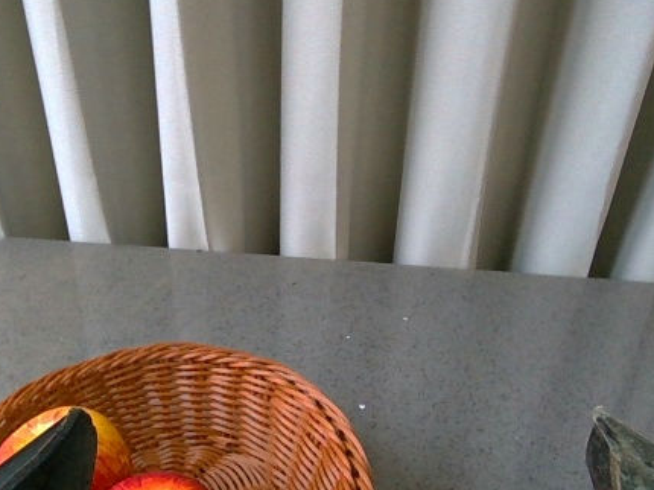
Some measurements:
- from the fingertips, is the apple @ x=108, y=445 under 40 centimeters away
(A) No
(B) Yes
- B
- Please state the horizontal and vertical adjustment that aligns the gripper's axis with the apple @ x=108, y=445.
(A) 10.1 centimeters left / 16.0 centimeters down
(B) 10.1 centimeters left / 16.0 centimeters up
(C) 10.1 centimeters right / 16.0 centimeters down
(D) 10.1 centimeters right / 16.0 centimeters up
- A
